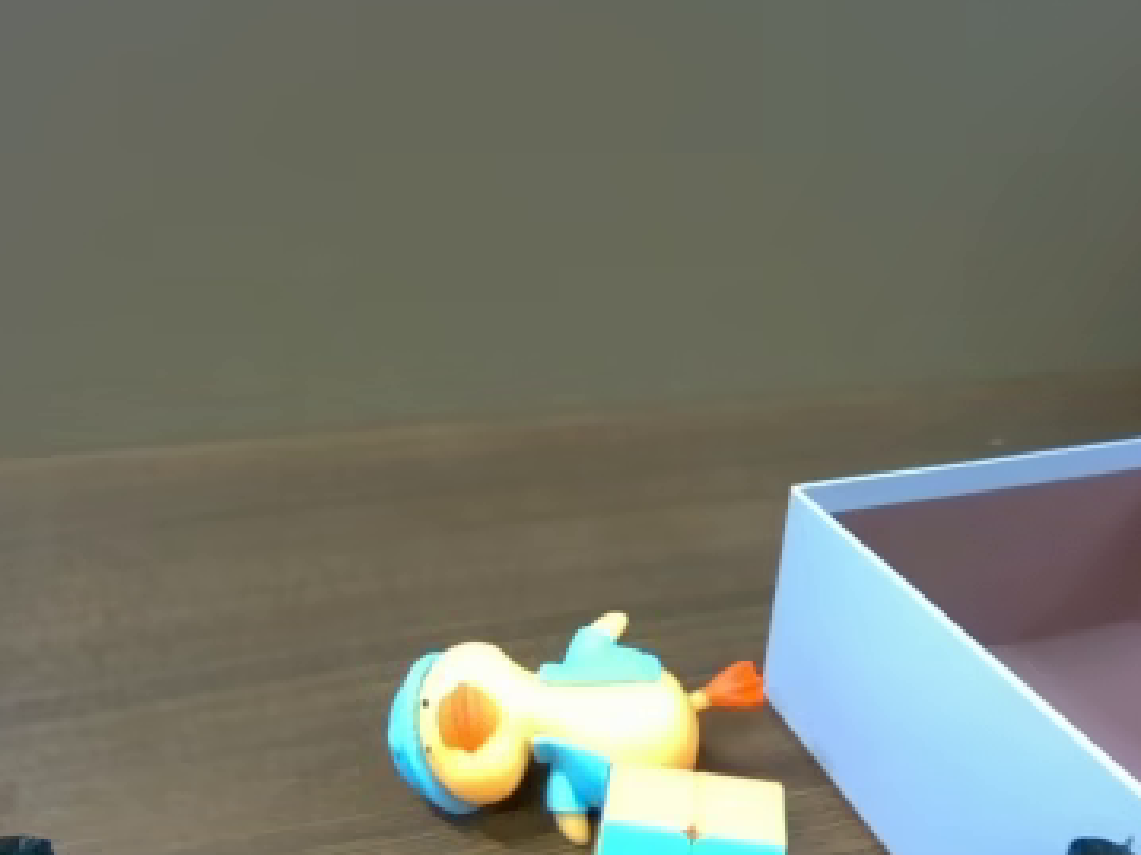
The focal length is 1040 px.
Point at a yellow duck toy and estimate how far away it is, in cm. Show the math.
Position in the image: (583, 713)
Edges: (397, 769), (761, 695)
Span in the image = sqrt((761 - 397)**2 + (769 - 695)**2) = 371 px
Actual span ~ 12.3 cm
Depth = focal length * actual span / span in the image = 1040 * 12.3 / 371 = 34.5 cm
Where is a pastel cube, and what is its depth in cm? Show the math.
Position in the image: (738, 805)
Edges: (697, 804), (782, 814)
Span in the image = sqrt((782 - 697)**2 + (814 - 804)**2) = 86 px
Actual span ~ 2.3 cm
Depth = focal length * actual span / span in the image = 1040 * 2.3 / 86 = 27.8 cm
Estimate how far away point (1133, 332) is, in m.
0.738
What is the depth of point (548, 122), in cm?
56.8
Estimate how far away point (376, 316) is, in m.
0.597
